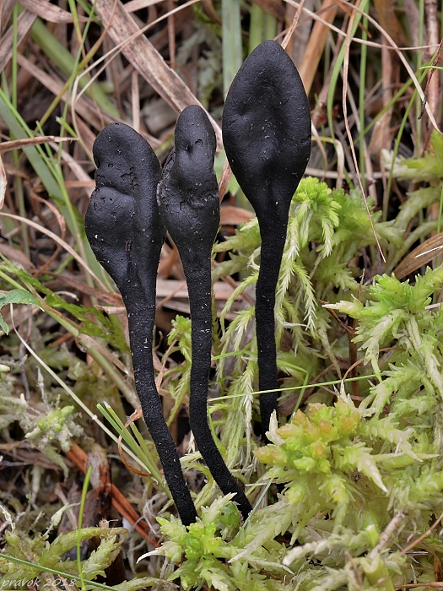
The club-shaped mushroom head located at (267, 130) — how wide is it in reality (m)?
0.012 m.
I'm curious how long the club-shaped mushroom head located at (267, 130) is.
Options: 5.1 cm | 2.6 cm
2.6 cm
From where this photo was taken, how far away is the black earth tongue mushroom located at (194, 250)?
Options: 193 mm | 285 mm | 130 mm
130 mm
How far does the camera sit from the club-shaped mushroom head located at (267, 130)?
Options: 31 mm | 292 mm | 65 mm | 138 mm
138 mm
